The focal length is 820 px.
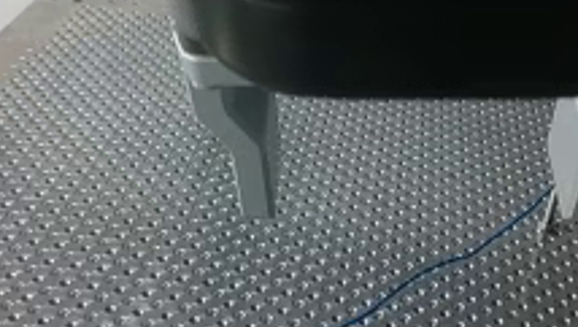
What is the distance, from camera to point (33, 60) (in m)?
0.903

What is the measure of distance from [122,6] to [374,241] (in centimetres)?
52.6

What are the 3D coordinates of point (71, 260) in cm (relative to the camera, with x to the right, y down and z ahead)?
(-16.3, 7.3, 63.4)

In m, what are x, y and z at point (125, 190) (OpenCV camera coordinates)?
(-0.139, 0.023, 0.713)

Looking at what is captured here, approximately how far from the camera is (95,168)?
2.426 feet

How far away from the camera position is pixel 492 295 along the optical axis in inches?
24.49

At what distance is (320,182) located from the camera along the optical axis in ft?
2.426

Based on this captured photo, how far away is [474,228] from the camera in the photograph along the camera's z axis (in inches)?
27.31

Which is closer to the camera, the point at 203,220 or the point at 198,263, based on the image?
the point at 198,263

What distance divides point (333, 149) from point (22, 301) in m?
0.318

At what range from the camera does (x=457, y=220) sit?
2.305 ft

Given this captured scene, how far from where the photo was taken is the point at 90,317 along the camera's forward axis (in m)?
0.586

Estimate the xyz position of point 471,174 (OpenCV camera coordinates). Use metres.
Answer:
(0.172, 0.010, 0.764)

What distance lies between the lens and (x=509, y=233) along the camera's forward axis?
0.689m

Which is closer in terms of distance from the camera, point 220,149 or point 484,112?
point 220,149

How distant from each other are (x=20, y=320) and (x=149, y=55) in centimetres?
41.6

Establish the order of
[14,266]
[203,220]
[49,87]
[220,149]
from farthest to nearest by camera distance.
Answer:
[49,87] > [220,149] > [203,220] > [14,266]

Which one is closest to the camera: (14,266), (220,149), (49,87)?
(14,266)

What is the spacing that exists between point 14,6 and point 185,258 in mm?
1161

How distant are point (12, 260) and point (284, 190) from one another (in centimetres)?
22.8

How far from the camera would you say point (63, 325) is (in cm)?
57.8

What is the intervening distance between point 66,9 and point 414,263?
58.2 cm
